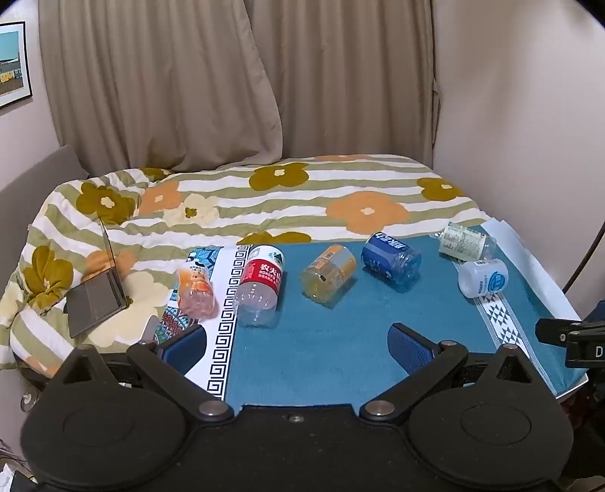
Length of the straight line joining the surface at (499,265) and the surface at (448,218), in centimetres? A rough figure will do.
roughly 54 cm
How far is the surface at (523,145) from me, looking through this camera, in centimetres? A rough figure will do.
roughly 71 cm
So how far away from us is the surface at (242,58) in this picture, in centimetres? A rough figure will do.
roughly 103 cm
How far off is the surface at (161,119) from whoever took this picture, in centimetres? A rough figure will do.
roughly 126 cm
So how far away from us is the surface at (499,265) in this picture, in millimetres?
roughly 371 mm
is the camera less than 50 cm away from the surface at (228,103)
no
